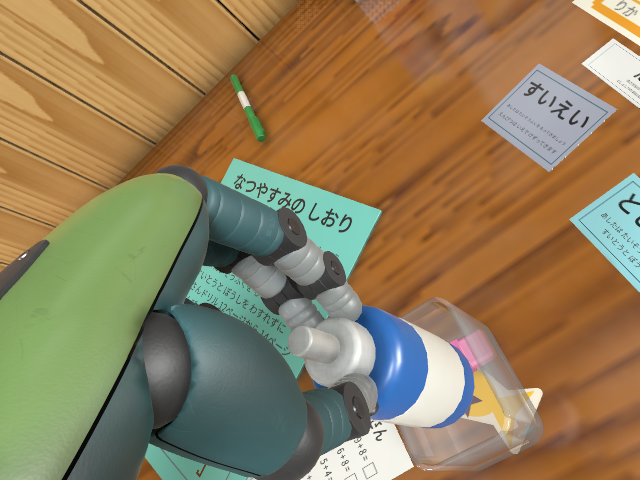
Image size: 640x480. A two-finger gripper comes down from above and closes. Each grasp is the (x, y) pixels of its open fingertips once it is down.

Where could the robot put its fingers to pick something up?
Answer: [[239, 116], [258, 98]]

